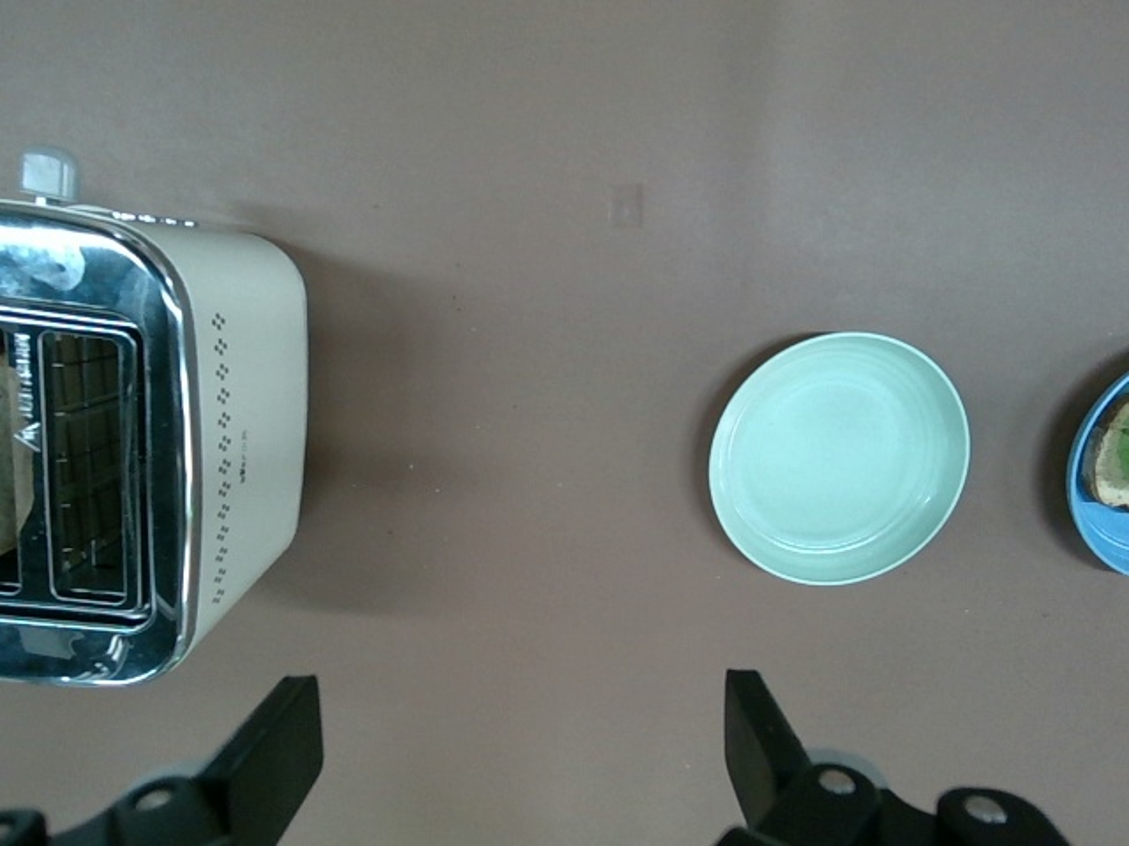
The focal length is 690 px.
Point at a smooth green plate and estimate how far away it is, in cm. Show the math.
Location: (840, 445)
Edge pixels: (744, 553), (934, 363)
Size in the image = sqrt((934 - 744)**2 + (553 - 363)**2) = 269 px
True size ~ 19.8 cm
Distance = focal length * true size / size in the image = 690 * 19.8 / 269 = 50.8 cm
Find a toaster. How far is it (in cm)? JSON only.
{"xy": [154, 330], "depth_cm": 31.6}
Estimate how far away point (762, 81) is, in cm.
46.8
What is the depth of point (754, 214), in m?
0.488
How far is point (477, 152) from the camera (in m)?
0.473
